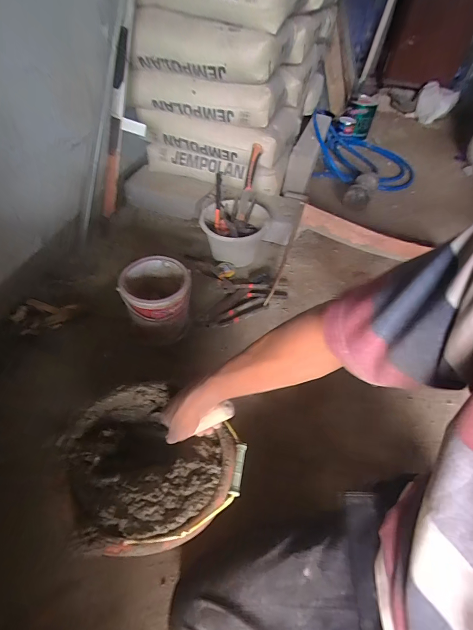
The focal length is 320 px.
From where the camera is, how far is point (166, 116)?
3.676 ft

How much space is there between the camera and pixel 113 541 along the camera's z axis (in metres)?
0.462

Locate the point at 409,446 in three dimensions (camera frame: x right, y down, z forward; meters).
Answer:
(0.404, 0.306, 0.748)

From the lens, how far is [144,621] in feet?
1.795

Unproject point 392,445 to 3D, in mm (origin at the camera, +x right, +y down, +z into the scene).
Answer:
(366, 308, 754)

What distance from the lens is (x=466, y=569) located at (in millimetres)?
248

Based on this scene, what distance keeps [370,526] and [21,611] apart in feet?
1.896

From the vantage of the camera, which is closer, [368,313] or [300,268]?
[368,313]

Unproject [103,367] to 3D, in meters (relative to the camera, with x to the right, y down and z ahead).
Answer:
(-0.351, 0.139, 0.851)

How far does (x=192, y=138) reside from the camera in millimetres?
1156

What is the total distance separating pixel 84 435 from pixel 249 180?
2.922 ft

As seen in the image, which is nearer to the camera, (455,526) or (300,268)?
(455,526)

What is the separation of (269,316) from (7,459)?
72.7 cm

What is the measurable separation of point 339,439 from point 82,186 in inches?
42.83

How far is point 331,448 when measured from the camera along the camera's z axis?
761 mm

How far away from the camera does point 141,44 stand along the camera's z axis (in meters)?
0.974

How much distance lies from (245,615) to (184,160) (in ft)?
4.271

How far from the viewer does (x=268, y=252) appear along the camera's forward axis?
1.295 metres

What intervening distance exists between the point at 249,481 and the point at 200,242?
81.3cm

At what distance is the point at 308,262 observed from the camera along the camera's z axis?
45.99 inches

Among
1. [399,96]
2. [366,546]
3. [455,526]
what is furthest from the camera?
[399,96]

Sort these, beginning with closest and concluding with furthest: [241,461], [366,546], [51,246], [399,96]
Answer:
[366,546] < [241,461] < [51,246] < [399,96]

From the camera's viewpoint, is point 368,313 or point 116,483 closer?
point 368,313
